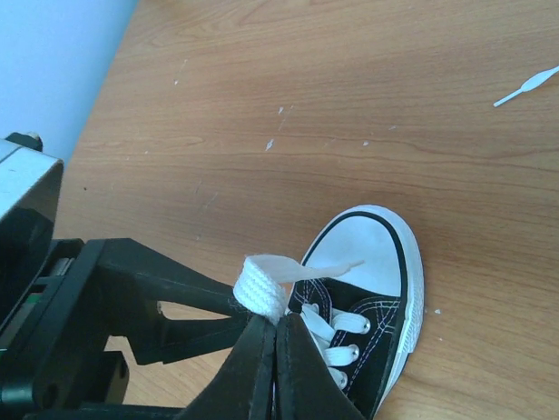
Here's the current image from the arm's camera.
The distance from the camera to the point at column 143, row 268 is 14.1 centimeters.
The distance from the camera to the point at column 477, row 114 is 25.5 centimeters.
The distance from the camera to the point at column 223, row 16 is 47.7 centimeters.
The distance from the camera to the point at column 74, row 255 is 15.3 centimeters.
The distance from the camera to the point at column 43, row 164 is 9.4 centimeters.
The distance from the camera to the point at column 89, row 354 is 13.6 centimeters.
